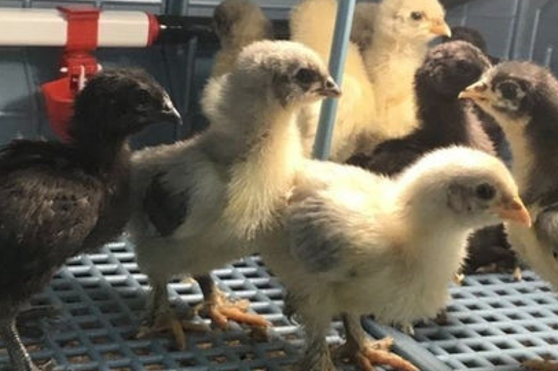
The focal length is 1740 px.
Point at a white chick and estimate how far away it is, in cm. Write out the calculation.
Pixel: (221, 179)
Endpoints: (144, 333), (293, 44)
Apparent span = √((293 − 144)² + (333 − 44)²) = 325 px
Real span ≈ 15.2 cm
Depth = focal length × real span ÷ apparent span = 1740 × 15.2 ÷ 325 = 81.4 cm
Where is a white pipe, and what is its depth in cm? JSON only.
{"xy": [26, 28], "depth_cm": 96.1}
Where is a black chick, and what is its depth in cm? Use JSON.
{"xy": [35, 215], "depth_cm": 74.8}
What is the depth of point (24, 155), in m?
0.784
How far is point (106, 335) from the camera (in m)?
0.798
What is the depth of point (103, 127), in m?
0.798
